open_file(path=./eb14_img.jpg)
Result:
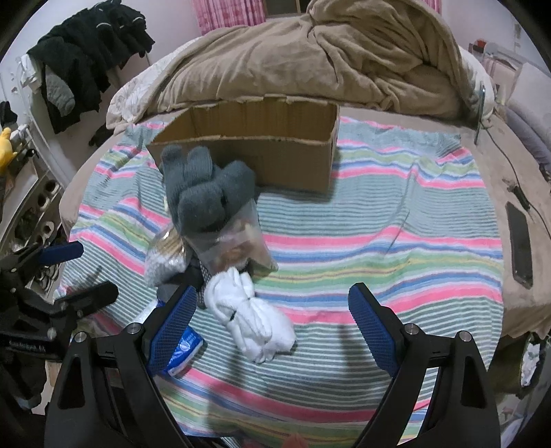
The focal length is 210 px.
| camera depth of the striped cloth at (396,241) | 0.185 m |
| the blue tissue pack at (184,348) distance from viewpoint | 0.172 m |
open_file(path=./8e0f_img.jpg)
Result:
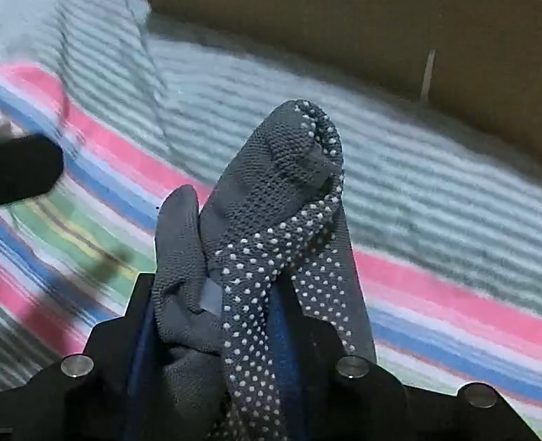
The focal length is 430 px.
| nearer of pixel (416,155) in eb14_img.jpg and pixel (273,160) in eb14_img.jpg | Pixel (273,160) in eb14_img.jpg |
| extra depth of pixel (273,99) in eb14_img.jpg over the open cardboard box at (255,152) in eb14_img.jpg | 0.060 m |
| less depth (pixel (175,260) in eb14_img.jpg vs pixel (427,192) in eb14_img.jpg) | Pixel (175,260) in eb14_img.jpg |
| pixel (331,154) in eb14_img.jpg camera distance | 0.195 m |
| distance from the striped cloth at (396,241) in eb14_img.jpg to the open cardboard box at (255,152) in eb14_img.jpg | 0.170 m |
